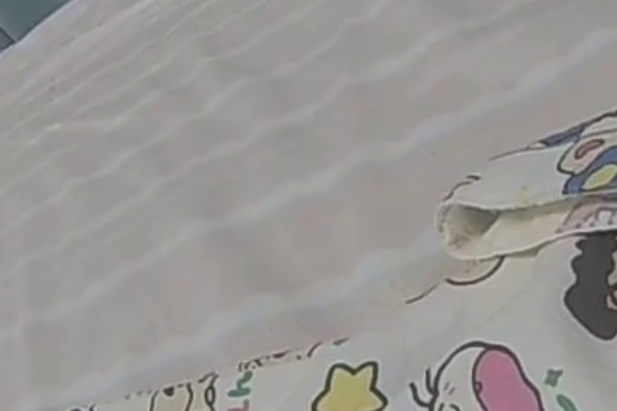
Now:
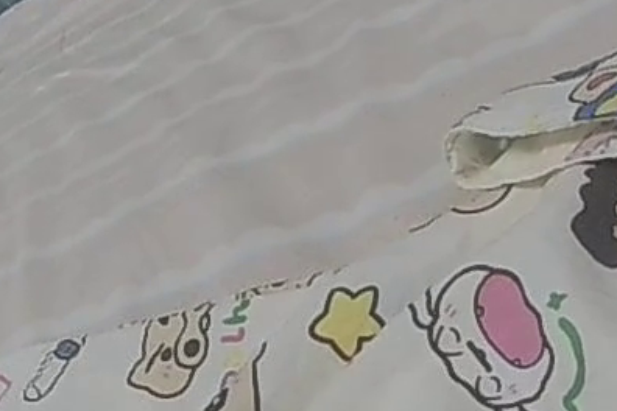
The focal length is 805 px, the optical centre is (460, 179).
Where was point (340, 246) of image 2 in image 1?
[339, 314]
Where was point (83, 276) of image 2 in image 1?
[86, 343]
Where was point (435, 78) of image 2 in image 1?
[426, 135]
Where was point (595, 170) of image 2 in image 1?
[586, 242]
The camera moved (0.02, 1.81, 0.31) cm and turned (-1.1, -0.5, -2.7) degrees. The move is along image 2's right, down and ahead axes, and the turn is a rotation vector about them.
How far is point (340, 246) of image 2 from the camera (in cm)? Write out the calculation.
Match in image 1: (339, 314)
Lens distortion: small
With the camera's turn undone = (339, 314) rotated by (1.1, 0.5, 2.7) degrees = (341, 292)
Shift in y = 292 - 246 = 46 px
Pixels from centre = 292 - 179 = 113 px
Depth = (focal length * move down - pixels from centre * move ahead) / shift = (805 * 1.81 - 113 * 0.31) / 46 = (1457.05 - 35.03) / 46 = 1422.02 / 46 = 30.9 cm
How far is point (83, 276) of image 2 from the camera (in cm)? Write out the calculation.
Match in image 1: (86, 343)
Lens distortion: too large to triangulate
Estimated depth ≈ 39.2 cm
